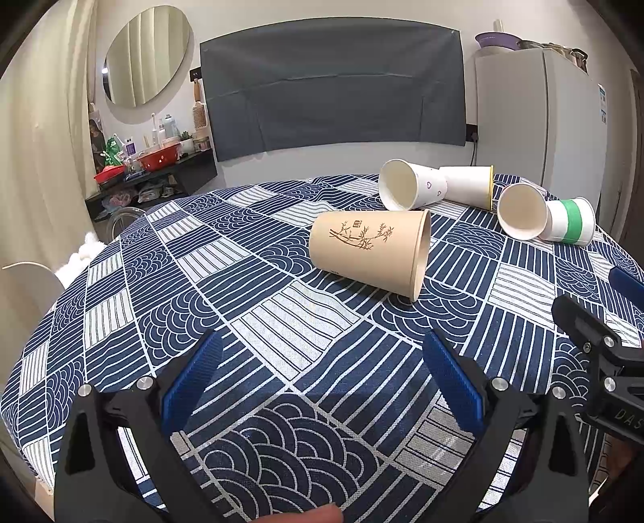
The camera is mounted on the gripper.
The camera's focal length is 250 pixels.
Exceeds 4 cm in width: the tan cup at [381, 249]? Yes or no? yes
